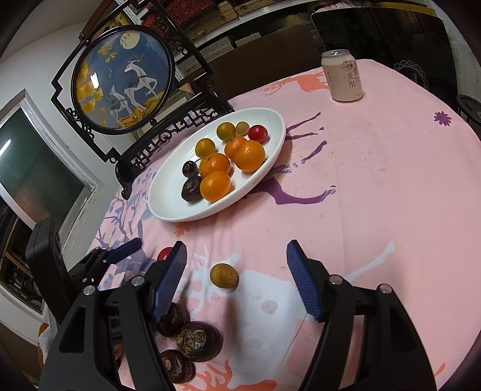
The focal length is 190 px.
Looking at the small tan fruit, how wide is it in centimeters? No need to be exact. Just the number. 3
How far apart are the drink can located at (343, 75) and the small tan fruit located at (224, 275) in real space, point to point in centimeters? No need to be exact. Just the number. 33
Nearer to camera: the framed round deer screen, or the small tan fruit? small tan fruit
